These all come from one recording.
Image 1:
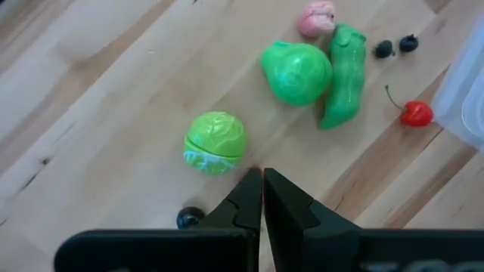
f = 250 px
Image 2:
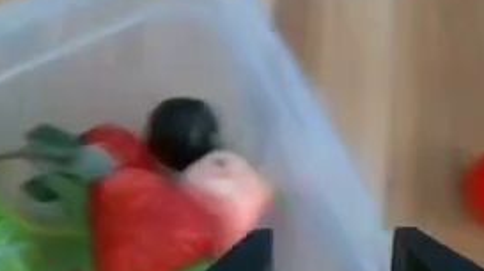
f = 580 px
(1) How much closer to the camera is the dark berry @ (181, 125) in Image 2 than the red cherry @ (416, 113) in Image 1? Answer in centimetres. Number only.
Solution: 5.0
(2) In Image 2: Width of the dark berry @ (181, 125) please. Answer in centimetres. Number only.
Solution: 2.2
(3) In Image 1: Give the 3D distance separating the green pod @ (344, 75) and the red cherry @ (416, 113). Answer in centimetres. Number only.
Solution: 8.0
